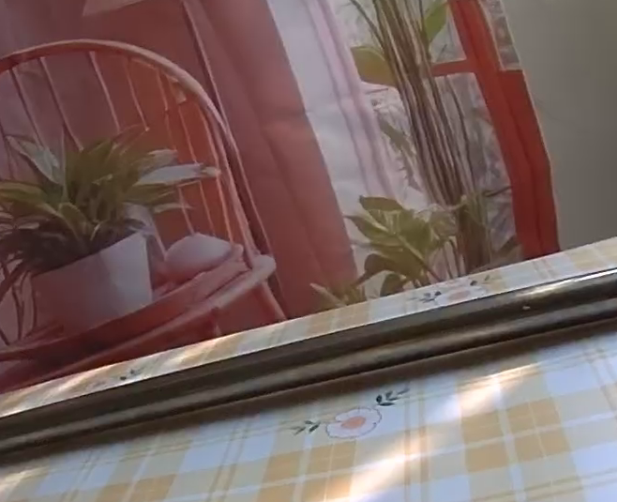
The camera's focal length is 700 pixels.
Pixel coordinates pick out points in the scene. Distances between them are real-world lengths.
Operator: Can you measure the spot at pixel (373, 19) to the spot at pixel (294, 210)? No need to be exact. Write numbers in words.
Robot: Twenty-nine centimetres
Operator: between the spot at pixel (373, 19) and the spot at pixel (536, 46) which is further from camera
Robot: The spot at pixel (536, 46)
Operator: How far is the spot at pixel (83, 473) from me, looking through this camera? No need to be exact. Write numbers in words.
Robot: Forty-one centimetres
